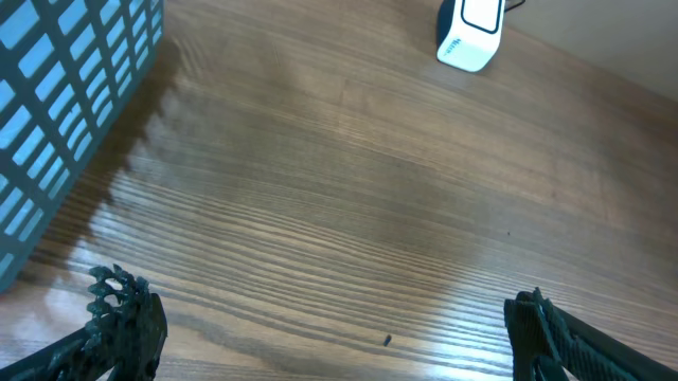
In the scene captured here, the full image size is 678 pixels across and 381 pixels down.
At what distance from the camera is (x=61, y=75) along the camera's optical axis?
0.712ft

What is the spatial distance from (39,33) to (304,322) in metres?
0.295

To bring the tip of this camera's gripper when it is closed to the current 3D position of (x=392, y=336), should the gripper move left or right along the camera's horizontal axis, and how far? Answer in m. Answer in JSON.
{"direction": "right", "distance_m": 0.056}

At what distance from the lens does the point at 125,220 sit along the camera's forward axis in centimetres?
32.1

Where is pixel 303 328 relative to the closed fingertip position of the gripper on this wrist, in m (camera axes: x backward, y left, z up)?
(-0.243, 0.035, -0.102)

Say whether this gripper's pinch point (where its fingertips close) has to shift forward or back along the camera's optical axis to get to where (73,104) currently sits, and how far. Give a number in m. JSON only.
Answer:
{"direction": "forward", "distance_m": 0.149}

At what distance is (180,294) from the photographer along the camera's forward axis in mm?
314

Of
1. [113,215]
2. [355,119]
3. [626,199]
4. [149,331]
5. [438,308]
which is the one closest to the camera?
[149,331]

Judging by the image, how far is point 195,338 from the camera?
12.01 inches

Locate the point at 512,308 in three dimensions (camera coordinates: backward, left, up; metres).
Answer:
(-0.095, -0.048, -0.033)

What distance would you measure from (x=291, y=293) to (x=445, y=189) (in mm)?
248

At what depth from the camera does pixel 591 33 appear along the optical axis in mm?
674

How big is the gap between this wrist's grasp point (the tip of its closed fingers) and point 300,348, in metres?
0.266

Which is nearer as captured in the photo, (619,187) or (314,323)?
(314,323)

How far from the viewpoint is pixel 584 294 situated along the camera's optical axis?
0.477m

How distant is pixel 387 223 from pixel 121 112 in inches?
12.46

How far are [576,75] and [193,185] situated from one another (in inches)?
29.73

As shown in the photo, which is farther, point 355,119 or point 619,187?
point 619,187

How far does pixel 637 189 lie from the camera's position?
0.615m

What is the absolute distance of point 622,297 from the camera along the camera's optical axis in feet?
1.638

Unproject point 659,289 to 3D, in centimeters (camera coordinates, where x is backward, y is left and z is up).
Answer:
(-53.4, -50.0, -15.4)

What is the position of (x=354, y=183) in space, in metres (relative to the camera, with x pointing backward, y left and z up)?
(-0.421, -0.017, 0.009)

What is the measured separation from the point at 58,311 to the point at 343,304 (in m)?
0.249

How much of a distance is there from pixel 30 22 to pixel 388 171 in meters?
0.353

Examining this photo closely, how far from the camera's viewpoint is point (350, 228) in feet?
1.300

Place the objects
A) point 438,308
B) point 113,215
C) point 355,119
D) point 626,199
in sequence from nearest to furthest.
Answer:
point 113,215, point 438,308, point 355,119, point 626,199

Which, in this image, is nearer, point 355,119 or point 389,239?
point 389,239
